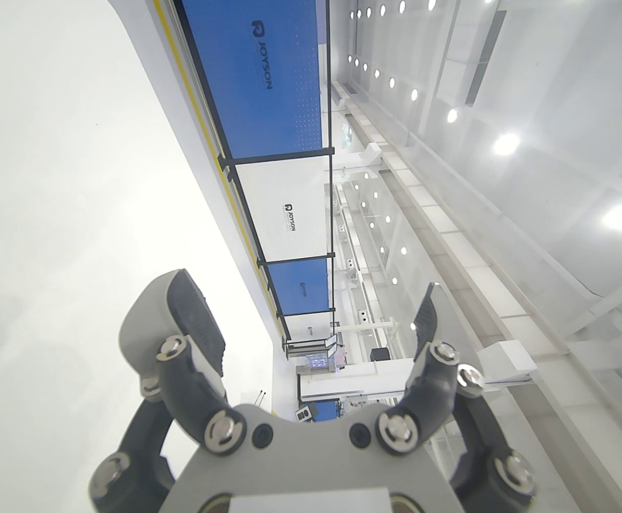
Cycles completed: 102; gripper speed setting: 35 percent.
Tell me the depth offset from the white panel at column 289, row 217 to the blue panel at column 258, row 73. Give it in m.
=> Approximately -0.61 m.
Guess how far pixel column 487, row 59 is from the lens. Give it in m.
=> That's 3.52 m.
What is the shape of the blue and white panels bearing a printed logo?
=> The panels are rectangular.
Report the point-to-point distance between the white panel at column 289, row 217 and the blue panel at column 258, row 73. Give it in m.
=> roughly 1.19 m
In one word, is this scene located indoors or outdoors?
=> Indoors
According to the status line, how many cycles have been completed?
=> 102 cycles
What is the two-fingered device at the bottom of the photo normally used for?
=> Gripping and holding objects
